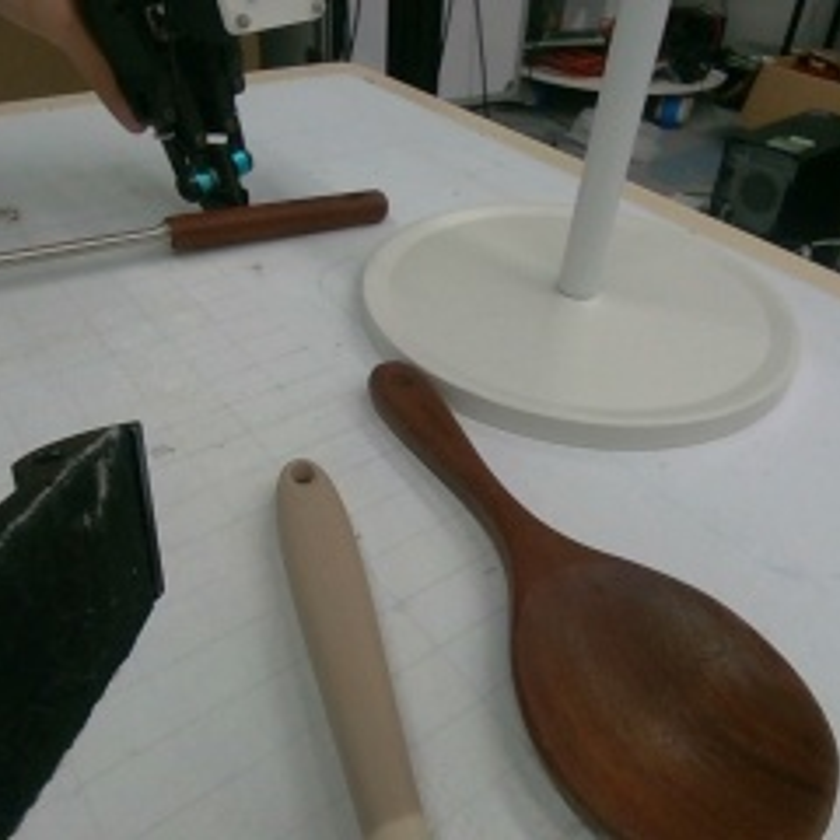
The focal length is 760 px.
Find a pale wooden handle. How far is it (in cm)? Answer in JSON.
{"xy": [316, 540], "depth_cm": 22.9}
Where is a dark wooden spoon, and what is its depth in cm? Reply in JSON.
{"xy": [677, 729], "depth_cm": 18.8}
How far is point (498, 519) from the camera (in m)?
0.245
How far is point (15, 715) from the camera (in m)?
0.065
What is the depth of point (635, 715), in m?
0.190
